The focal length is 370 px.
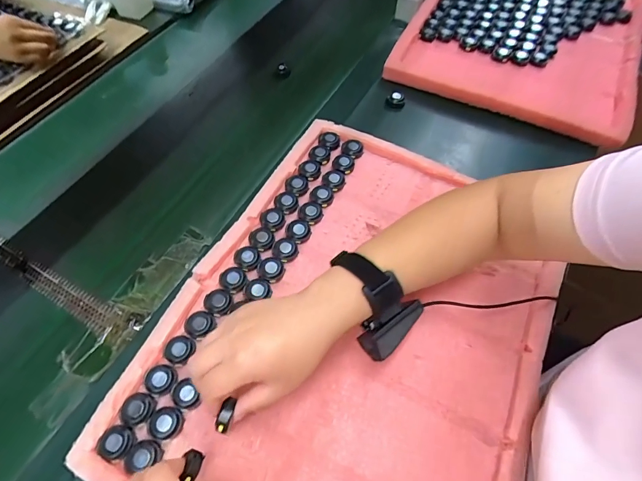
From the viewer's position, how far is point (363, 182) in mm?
514

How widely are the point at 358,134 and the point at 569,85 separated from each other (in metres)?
0.40

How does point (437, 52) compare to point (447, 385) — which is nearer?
point (447, 385)

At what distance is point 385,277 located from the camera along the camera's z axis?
1.086ft

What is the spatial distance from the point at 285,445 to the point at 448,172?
0.40 meters

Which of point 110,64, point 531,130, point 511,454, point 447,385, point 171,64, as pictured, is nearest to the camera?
point 511,454

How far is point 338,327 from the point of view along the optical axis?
31.3cm

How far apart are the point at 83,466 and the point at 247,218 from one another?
0.29m

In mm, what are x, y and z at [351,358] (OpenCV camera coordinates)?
(32, 125, 395)

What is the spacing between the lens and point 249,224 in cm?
46.5

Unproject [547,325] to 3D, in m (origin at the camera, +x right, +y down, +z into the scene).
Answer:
(0.247, 0.093, 0.406)

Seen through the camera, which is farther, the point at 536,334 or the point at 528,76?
the point at 528,76

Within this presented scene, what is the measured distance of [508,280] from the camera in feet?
1.45

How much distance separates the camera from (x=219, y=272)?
436 mm

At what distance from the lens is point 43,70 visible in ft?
2.07

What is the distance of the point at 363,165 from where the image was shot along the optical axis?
1.732 feet

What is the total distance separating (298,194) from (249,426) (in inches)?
10.90

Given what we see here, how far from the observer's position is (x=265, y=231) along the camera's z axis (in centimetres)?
46.0

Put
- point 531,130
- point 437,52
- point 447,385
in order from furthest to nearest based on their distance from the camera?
point 437,52
point 531,130
point 447,385

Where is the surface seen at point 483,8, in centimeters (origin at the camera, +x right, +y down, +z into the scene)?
(31.7, -45.4, 72.9)

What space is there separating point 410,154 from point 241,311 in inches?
13.43

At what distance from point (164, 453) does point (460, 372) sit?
0.984 ft

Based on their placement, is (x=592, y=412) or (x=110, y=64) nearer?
(x=592, y=412)
